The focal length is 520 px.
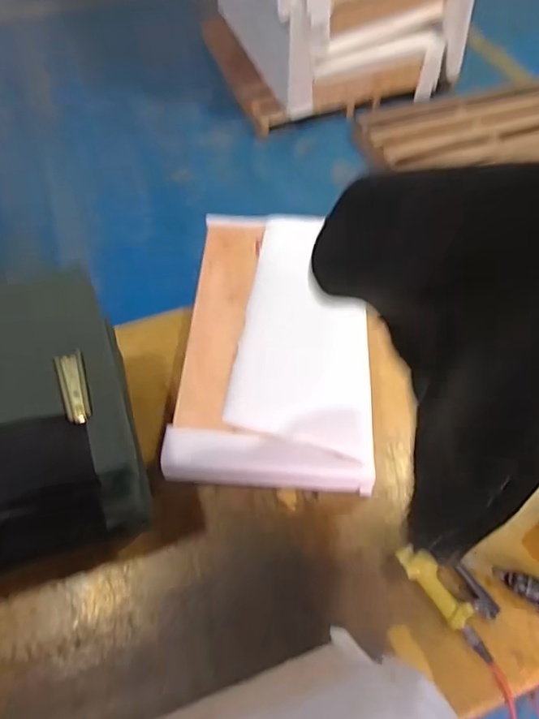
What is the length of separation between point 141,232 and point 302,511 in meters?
1.764

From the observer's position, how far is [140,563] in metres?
1.058

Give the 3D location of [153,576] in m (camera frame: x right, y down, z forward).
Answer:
(-0.234, 0.435, 1.044)

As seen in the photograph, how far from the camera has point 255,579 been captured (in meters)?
1.027

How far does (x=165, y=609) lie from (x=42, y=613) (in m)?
0.229

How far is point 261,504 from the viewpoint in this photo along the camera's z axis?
1.108 metres

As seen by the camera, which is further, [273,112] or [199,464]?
[273,112]

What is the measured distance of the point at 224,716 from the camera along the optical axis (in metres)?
0.812

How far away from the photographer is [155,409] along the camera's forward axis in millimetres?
1232

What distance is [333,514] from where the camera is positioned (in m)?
1.105

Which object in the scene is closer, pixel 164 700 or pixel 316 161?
pixel 164 700

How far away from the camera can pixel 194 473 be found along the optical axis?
109.9 cm

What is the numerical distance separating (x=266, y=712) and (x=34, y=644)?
0.480 meters

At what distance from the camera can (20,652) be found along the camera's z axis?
0.962 meters

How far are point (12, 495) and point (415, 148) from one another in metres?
2.282

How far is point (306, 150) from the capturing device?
2726mm

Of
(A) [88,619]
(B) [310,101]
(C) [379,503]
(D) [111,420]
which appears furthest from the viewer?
(B) [310,101]

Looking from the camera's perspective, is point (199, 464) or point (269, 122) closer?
point (199, 464)

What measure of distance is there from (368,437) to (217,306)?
49.4cm

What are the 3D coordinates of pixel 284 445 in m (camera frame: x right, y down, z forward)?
(0.032, 0.186, 1.122)

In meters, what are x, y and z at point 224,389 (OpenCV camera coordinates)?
(-0.102, 0.067, 1.175)

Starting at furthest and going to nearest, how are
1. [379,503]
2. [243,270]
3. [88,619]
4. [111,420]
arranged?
[243,270], [379,503], [88,619], [111,420]

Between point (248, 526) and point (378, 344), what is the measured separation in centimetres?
55.6
